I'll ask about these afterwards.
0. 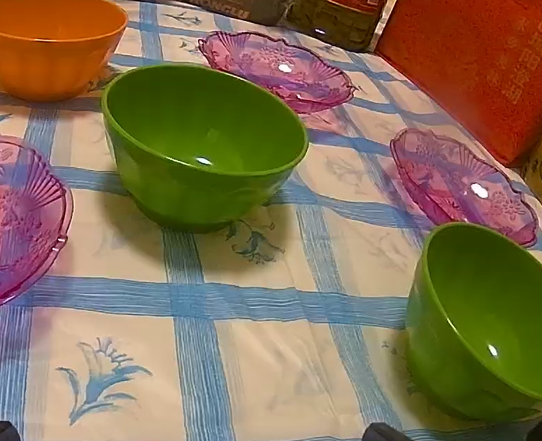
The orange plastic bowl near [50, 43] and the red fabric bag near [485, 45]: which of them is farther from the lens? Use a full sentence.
In terms of distance to the camera, between the orange plastic bowl near [50, 43] and the red fabric bag near [485, 45] the larger belongs to the red fabric bag.

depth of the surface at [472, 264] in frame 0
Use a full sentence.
Looking through the camera, the surface at [472, 264] in frame 0 is about 37.4 cm away.

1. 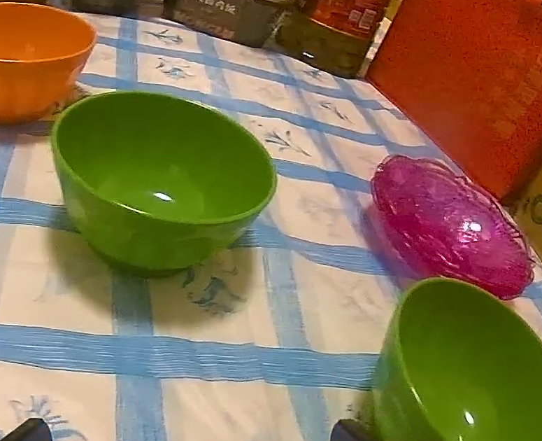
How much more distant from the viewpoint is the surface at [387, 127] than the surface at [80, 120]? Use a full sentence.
The offset in depth of the surface at [387, 127] relative to the surface at [80, 120] is 37.9 cm.

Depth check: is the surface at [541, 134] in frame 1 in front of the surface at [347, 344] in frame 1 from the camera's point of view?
no

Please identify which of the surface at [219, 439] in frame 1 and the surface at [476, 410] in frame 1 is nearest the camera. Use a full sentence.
Between the surface at [219, 439] in frame 1 and the surface at [476, 410] in frame 1, the one more in the foreground is the surface at [219, 439] in frame 1.

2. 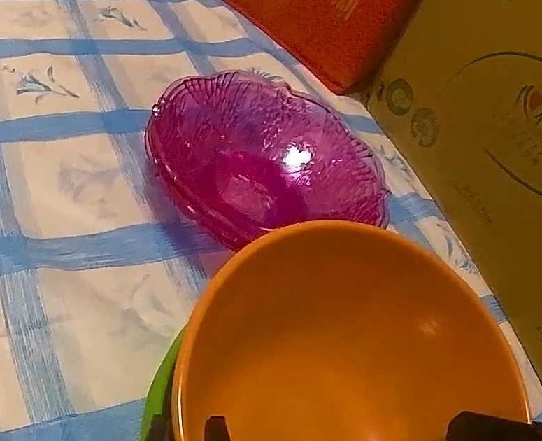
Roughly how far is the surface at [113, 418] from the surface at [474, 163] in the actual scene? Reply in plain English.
Straight-line distance, the surface at [113, 418] to the surface at [474, 163]: 39.3 cm.

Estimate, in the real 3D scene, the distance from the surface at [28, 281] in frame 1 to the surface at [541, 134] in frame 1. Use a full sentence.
A string stretched from the surface at [28, 281] in frame 1 to the surface at [541, 134] in frame 1 would measure 62.2 cm.

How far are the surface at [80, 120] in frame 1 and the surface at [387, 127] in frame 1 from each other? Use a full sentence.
The direct distance between the surface at [80, 120] in frame 1 and the surface at [387, 127] in frame 1 works out to 48.2 cm.

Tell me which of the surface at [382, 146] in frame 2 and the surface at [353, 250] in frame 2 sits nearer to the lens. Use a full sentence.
In the comparison between the surface at [382, 146] in frame 2 and the surface at [353, 250] in frame 2, the closer to the camera is the surface at [353, 250] in frame 2.

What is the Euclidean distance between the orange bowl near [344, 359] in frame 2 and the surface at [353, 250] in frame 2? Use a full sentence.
From the orange bowl near [344, 359] in frame 2 to the surface at [353, 250] in frame 2 it is 5.0 cm.

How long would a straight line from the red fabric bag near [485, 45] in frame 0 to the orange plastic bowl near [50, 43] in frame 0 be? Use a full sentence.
The segment joining the red fabric bag near [485, 45] in frame 0 and the orange plastic bowl near [50, 43] in frame 0 has a length of 59.5 cm.

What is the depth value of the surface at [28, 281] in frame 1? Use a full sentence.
The z-distance from the camera to the surface at [28, 281] in frame 1 is 30.0 cm.

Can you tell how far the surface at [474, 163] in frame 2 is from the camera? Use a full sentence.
The distance from the camera to the surface at [474, 163] in frame 2 is 47.6 cm.

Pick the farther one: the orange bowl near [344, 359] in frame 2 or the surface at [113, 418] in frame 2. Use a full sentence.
Of the orange bowl near [344, 359] in frame 2 and the surface at [113, 418] in frame 2, the more distant from the viewpoint is the surface at [113, 418] in frame 2.

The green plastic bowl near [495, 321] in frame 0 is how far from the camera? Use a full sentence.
Along the camera's viewing axis, the green plastic bowl near [495, 321] in frame 0 is 37.6 cm out.

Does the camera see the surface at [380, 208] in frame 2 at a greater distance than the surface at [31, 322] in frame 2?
yes

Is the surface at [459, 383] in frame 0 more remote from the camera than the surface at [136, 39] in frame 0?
no

